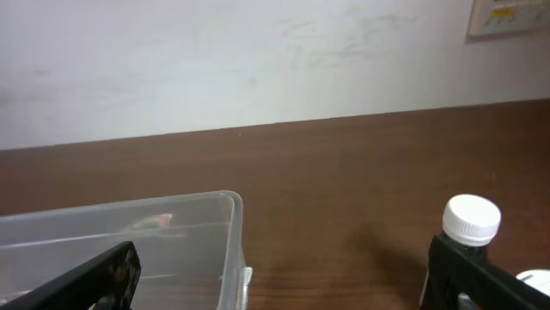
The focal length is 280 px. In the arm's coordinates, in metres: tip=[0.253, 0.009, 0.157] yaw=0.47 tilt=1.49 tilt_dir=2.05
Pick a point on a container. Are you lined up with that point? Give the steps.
Container: at (182, 228)
Spot straight below the gripper: below the picture
Gap right in the picture ≈ -0.101 m
Gap up in the picture ≈ 0.134 m
Picture right, in the arm's axes = (cos(yaw), sin(yaw)) = (cos(0.47), sin(0.47)) = (0.892, 0.453)
Picture up, in the arm's axes = (-sin(yaw), cos(yaw)) = (-0.453, 0.892)
Move = gap right × picture right + gap up × picture up = -0.101 × (0.892, 0.453) + 0.134 × (-0.453, 0.892) = (-0.151, 0.074) m
Target = tip + move = (0.253, 0.009) + (-0.151, 0.074) = (0.102, 0.083) m
Length of the move = √((-0.151)² + 0.074²) = 0.168 m
Lined up (within 0.02 m)? 0.168 ≥ 0.02, so no
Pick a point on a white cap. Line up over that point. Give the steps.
White cap: at (473, 213)
Spot straight below the gripper: below the picture
Gap right in the picture ≈ 0.123 m
Gap up in the picture ≈ 0.071 m
Picture right, in the arm's axes = (cos(yaw), sin(yaw)) = (cos(0.47), sin(0.47)) = (0.892, 0.453)
Picture up, in the arm's axes = (-sin(yaw), cos(yaw)) = (-0.453, 0.892)
Move = gap right × picture right + gap up × picture up = 0.123 × (0.892, 0.453) + 0.071 × (-0.453, 0.892) = (0.078, 0.119) m
Target = tip + move = (0.253, 0.009) + (0.078, 0.119) = (0.331, 0.128) m
Length of the move = √(0.078² + 0.119²) = 0.142 m
Already lined up (within 0.02 m)? 0.142 ≥ 0.02, so no
